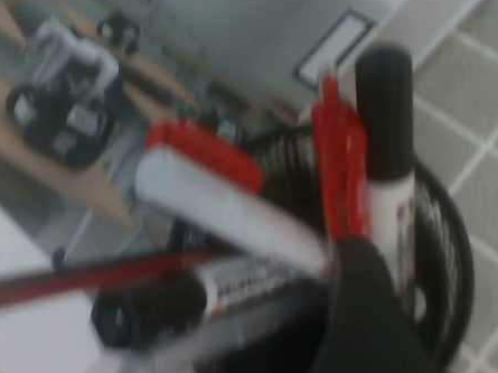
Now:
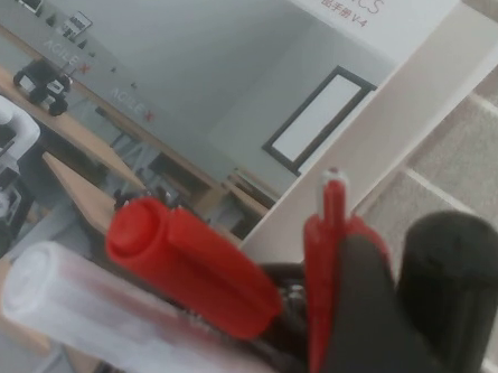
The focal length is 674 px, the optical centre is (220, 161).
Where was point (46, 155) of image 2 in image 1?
[124, 85]
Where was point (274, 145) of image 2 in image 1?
[300, 72]
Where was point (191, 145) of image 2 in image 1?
[236, 74]
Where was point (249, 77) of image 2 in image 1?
[279, 21]
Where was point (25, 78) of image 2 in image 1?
[105, 26]
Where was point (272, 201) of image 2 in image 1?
[298, 113]
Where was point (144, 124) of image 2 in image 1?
[199, 59]
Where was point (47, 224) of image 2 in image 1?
[128, 137]
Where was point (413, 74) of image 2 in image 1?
[408, 16]
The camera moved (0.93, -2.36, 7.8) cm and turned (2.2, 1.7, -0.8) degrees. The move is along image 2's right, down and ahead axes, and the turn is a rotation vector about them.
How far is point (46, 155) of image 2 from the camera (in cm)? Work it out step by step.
In image 1: (124, 85)
Lens distortion: small
Without the rotation = (124, 85) rotated by (-2.2, -1.7, 0.8) degrees = (105, 109)
Shift in x = 105 - 46 = 59 px
Pixels from centre = 105 - 220 = -115 px
Depth = (focal length × move right - pixels from centre × move ahead) / shift = (674 × 0.93 - (-115) × 7.8) / 59 = (626.82 - (-897)) / 59 = 1523.82 / 59 = 25.8 cm
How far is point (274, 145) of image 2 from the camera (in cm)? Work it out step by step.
In image 1: (300, 72)
Lens distortion: small
Without the rotation = (300, 72) rotated by (-2.2, -1.7, 0.8) degrees = (281, 99)
Shift in y = 99 - 145 = -46 px
Pixels from centre = 99 - 161 = -62 px
Depth = (focal length × move down - pixels from centre × move ahead) / shift = (674 × (-2.36) - (-62) × 7.8) / (-46) = (-1590.64 - (-483.6)) / (-46) = -1107.04 / (-46) = 24.1 cm
